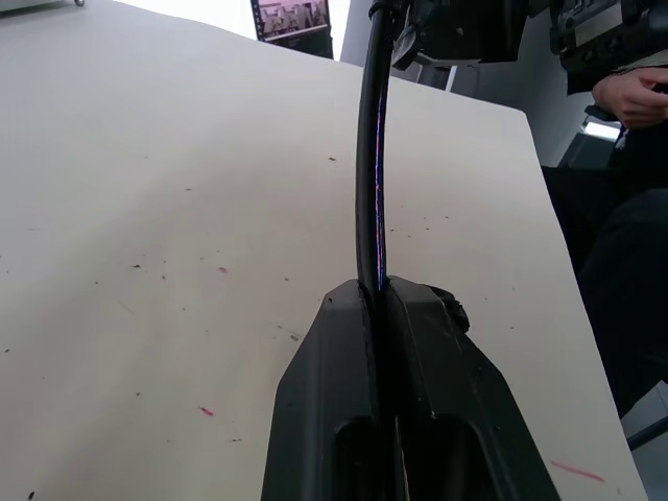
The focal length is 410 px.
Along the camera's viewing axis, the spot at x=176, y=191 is 26.2 cm out.
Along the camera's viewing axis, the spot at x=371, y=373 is 6.3 cm out.
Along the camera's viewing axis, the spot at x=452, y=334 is 7.0 cm out.
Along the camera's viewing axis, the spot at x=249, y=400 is 16.3 cm out.
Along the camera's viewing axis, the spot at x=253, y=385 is 16.8 cm out.
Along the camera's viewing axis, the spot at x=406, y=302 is 7.7 cm out.
